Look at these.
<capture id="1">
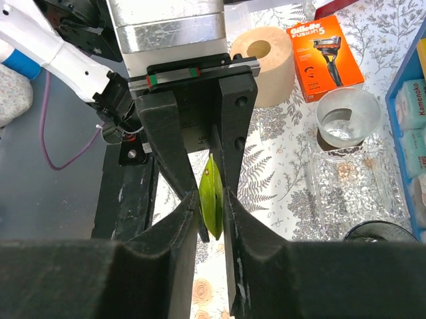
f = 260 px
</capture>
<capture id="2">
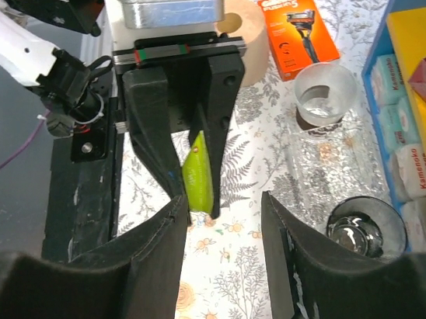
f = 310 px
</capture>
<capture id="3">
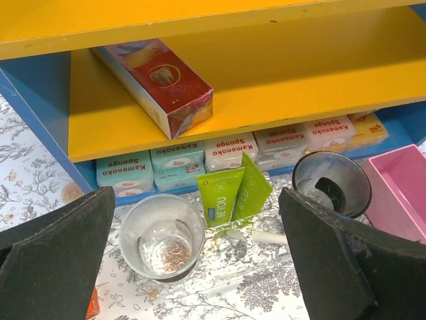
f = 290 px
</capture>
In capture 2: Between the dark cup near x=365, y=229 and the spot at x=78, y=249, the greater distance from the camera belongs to the spot at x=78, y=249.
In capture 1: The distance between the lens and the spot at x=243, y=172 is 482 millimeters.
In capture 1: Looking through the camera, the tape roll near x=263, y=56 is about 451 millimeters away.
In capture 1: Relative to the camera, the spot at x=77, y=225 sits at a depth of 550 millimeters.
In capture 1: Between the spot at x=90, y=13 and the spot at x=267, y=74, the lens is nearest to the spot at x=90, y=13.
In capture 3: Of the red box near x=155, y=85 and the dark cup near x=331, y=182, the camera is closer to the red box.
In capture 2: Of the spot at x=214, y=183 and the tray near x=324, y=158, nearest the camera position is the spot at x=214, y=183.
